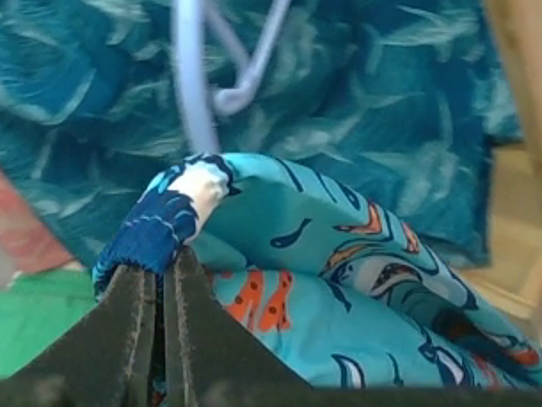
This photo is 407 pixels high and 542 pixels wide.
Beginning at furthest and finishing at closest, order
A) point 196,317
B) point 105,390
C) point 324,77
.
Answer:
point 324,77, point 196,317, point 105,390

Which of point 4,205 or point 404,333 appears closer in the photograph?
point 404,333

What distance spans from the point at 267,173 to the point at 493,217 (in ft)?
1.697

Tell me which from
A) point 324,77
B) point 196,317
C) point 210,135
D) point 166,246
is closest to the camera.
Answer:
point 196,317

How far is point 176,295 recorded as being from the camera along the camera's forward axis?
112mm

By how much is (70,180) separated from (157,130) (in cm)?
8.7

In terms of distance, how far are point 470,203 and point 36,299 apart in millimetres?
489

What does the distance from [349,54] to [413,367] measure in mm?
465

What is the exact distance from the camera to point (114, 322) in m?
0.098

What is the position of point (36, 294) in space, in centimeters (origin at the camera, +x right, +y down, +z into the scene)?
(-28.0, 10.9, 81.1)

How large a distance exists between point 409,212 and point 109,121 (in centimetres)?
28.2

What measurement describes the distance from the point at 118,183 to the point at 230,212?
44.1 cm

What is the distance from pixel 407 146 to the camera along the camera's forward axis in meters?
0.665

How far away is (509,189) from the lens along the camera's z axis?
25.85 inches

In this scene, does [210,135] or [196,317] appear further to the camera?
[210,135]

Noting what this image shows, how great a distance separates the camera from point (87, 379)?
0.079m

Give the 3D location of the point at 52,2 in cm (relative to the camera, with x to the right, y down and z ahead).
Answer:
(-14.8, -13.7, 45.5)

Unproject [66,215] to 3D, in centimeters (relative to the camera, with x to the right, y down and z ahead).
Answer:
(-16.8, 1.0, 55.8)

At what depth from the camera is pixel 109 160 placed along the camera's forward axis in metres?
0.585

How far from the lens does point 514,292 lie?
609 mm

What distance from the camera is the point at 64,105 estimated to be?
48.4cm

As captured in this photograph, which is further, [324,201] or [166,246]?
[324,201]

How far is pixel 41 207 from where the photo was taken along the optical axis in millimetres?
543
